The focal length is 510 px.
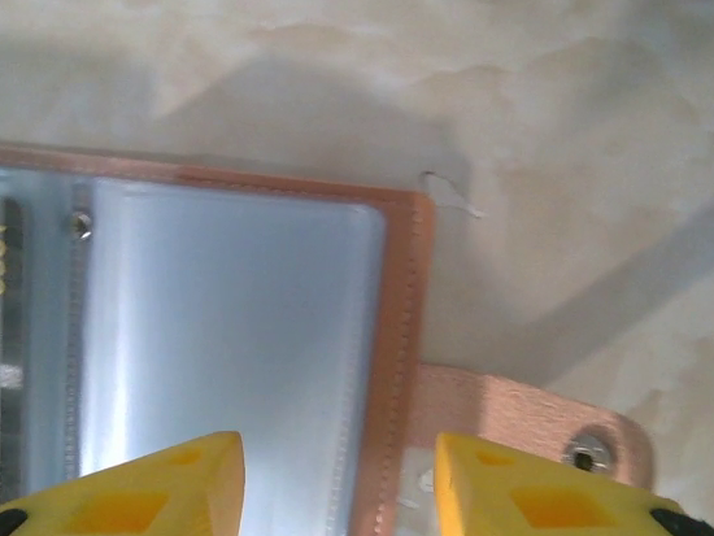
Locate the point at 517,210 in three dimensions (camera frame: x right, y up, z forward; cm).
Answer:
(3.8, 1.4, 12.2)

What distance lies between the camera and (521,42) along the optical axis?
0.116 m

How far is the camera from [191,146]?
4.52 inches

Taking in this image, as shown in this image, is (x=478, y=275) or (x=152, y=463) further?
(x=478, y=275)

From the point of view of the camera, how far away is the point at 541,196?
0.400 feet

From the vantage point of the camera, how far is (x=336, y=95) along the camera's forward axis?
0.115 metres

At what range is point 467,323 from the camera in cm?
12.5

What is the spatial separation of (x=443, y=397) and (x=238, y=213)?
0.066 meters

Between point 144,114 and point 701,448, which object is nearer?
point 144,114

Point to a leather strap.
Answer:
[513,415]

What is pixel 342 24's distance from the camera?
0.113 meters

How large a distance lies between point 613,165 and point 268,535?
0.121 m

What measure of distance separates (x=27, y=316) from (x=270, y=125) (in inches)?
2.66

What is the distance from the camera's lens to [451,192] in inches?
4.73

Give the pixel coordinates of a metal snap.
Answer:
(588, 452)

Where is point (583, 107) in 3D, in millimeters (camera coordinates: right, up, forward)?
(52, 37, 119)

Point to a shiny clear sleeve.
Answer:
(234, 338)

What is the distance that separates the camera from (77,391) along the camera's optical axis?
0.365 feet

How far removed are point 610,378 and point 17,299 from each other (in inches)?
5.50

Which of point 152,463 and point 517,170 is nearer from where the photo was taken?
point 152,463
